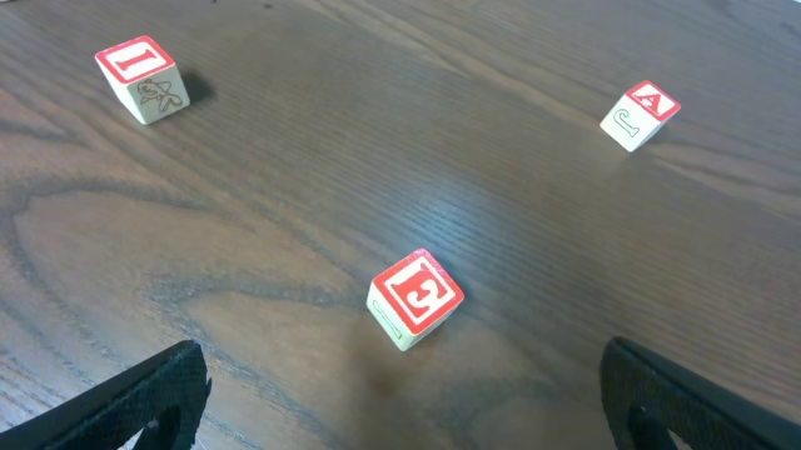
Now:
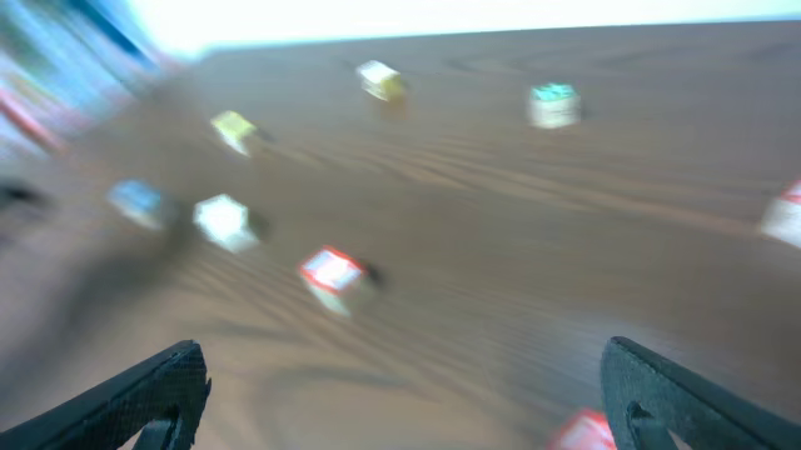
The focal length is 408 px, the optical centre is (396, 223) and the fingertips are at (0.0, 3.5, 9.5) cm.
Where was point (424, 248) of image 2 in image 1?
[270, 71]
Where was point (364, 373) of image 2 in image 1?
[162, 192]
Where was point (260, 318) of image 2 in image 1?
[28, 112]
